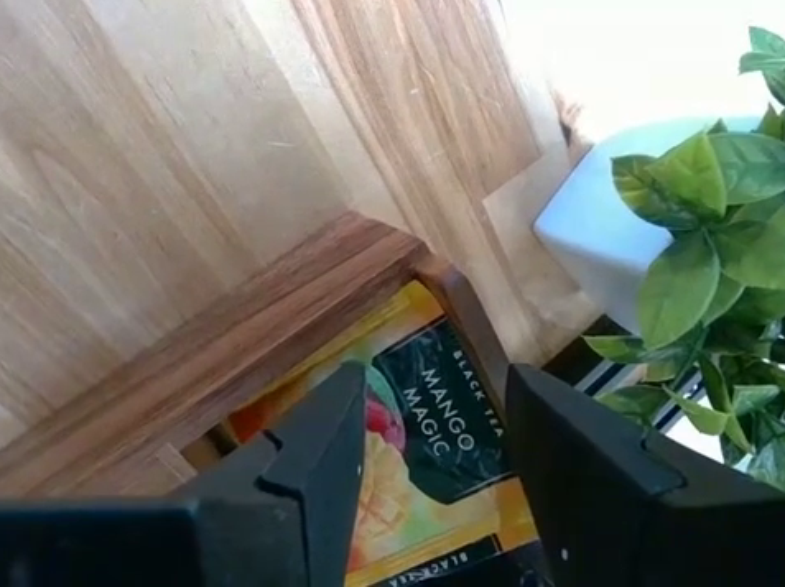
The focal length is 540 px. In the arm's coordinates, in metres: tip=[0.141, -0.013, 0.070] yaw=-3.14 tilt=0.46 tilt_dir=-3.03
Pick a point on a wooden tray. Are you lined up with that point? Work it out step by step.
Wooden tray: at (278, 347)
Going straight down, the gripper lands at: (371, 322)
Offset right in the picture ~ -0.024 m
Offset up in the picture ~ -0.004 m
Picture right, in the arm's axes = (cos(yaw), sin(yaw)) = (cos(-3.14), sin(-3.14)) = (-1.000, -0.002)
Picture up, in the arm's axes = (-sin(yaw), cos(yaw)) = (0.002, -1.000)
Move = offset right * picture right + offset up * picture up = -0.024 * (-1.000, -0.002) + (-0.004) * (0.002, -1.000) = (0.024, 0.004) m
Goal = tip + move = (0.141, -0.013) + (0.024, 0.004) = (0.165, -0.009) m
Distance to move = sqrt(0.024**2 + 0.004**2) = 0.024 m
Lined up (within 0.02 m)? 0.024 >= 0.02, so no
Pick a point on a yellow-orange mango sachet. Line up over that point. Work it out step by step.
Yellow-orange mango sachet: at (427, 448)
Going straight down, the gripper lands at: (371, 322)
Offset right in the picture ~ 0.010 m
Offset up in the picture ~ -0.033 m
Picture right, in the arm's axes = (cos(yaw), sin(yaw)) = (cos(-3.14), sin(-3.14)) = (-1.000, -0.002)
Picture up, in the arm's axes = (-sin(yaw), cos(yaw)) = (0.002, -1.000)
Move = offset right * picture right + offset up * picture up = 0.010 * (-1.000, -0.002) + (-0.033) * (0.002, -1.000) = (-0.010, 0.033) m
Goal = tip + move = (0.141, -0.013) + (-0.010, 0.033) = (0.131, 0.020) m
Distance to move = sqrt((-0.010)**2 + 0.033**2) = 0.034 m
Lined up before the move (within 0.02 m)? 0.034 >= 0.02, so no
